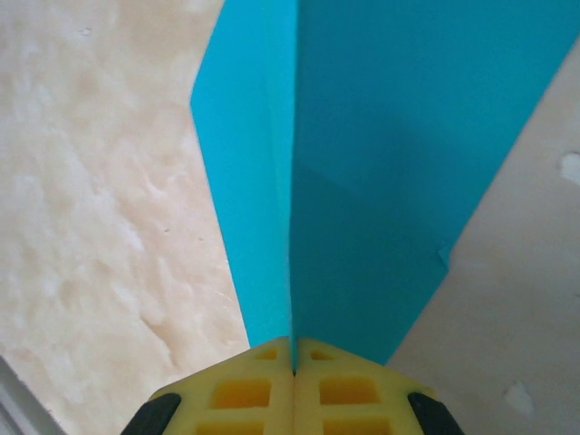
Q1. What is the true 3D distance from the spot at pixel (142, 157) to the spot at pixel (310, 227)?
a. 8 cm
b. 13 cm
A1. a. 8 cm

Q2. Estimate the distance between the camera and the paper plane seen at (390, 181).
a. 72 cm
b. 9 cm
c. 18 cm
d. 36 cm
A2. b. 9 cm

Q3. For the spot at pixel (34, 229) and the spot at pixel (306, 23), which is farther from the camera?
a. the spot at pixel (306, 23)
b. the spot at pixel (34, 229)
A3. b. the spot at pixel (34, 229)

